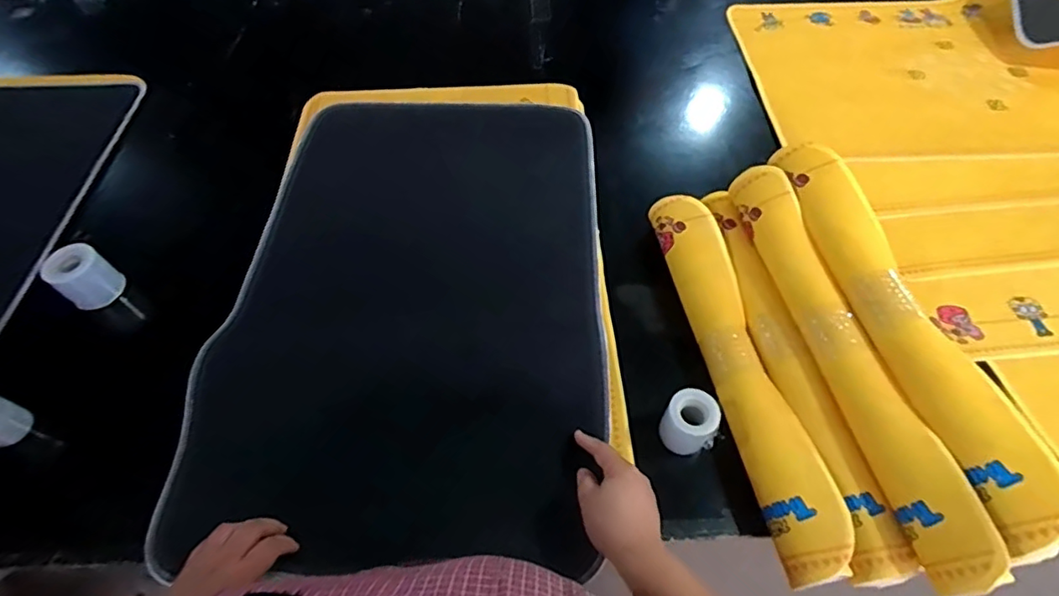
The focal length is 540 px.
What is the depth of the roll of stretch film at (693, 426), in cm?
61.0
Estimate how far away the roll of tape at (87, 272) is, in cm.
74.2
